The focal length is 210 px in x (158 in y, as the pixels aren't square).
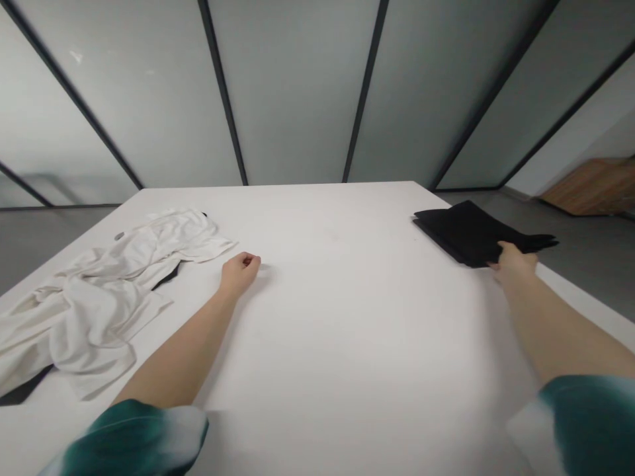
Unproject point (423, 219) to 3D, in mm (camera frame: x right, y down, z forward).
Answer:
(327, -75, 692)

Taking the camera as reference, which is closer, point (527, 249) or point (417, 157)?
point (527, 249)

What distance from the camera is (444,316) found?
1.367 ft

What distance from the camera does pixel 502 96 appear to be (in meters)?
1.766

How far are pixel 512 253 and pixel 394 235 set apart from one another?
0.794ft

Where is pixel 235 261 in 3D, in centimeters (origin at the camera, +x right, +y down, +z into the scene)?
(-17.1, 6.6, 40.8)

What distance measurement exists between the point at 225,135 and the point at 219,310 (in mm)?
1893

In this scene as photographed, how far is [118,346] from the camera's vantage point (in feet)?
0.969

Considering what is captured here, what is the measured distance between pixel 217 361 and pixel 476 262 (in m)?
0.622

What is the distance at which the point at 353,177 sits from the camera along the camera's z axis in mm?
2129

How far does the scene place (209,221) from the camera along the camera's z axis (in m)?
0.604

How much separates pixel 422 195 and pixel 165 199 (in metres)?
0.996

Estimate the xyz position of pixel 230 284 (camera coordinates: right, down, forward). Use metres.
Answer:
(-0.167, 0.117, 0.372)

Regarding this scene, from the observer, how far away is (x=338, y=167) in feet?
6.801

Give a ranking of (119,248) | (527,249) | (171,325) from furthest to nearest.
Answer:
(527,249) > (119,248) > (171,325)

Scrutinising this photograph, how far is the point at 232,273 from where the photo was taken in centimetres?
38.8

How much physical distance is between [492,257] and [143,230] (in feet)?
2.900

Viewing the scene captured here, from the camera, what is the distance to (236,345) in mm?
324

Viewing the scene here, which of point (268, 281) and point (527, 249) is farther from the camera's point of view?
point (527, 249)

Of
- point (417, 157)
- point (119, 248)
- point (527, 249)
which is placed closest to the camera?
point (119, 248)

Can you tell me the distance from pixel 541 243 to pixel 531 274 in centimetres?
16.1

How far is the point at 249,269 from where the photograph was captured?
15.91 inches

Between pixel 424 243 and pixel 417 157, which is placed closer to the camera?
pixel 424 243
